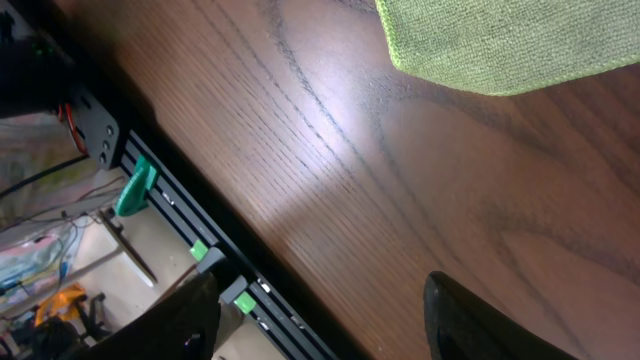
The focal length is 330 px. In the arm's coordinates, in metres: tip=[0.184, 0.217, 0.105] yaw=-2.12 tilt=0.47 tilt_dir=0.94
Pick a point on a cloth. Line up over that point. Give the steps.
Cloth: pixel (485, 46)
Going straight down, the gripper lands at: (409, 168)
Gap right in the picture ≈ 0.030 m
Gap up in the picture ≈ 0.069 m
Picture right, in the arm's axes = (cos(yaw), sin(yaw)) = (cos(-2.12), sin(-2.12)) = (-0.522, -0.853)
Picture up, in the arm's axes = (-sin(yaw), cos(yaw)) = (0.853, -0.522)
Move = gap right × picture right + gap up × picture up = 0.030 × (-0.522, -0.853) + 0.069 × (0.853, -0.522) = (0.043, -0.062) m
New position = tip + move = (0.184, 0.217) + (0.043, -0.062) = (0.227, 0.155) m
Distance to move = √(0.043² + (-0.062)²) = 0.075 m
Lined up before the move (within 0.02 m)? 0.075 ≥ 0.02, so no
